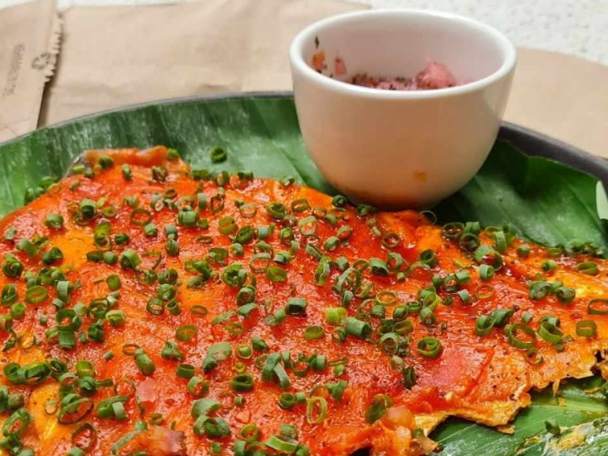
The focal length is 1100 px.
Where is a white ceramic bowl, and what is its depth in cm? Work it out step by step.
Pixel: (401, 121)
Edges: (298, 116), (510, 88)
Apparent size = √((510 - 298)² + (116 - 88)²) = 214 px
True size ≈ 8.7 cm
Distance from the camera = focal length · true size / apparent size = 1100 · 8.7 / 214 = 44.7 cm
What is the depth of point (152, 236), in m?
0.432
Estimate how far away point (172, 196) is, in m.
0.446
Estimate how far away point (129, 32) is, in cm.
62.2
